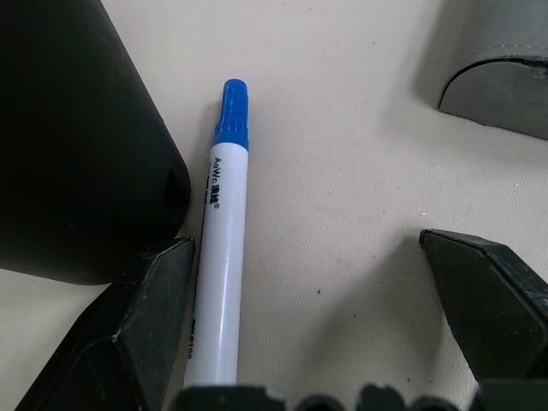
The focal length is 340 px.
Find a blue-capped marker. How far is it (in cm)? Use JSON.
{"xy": [221, 248], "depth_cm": 9.4}
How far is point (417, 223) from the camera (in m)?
0.106
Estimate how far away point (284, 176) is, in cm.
11.9
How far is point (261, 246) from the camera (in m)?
0.108
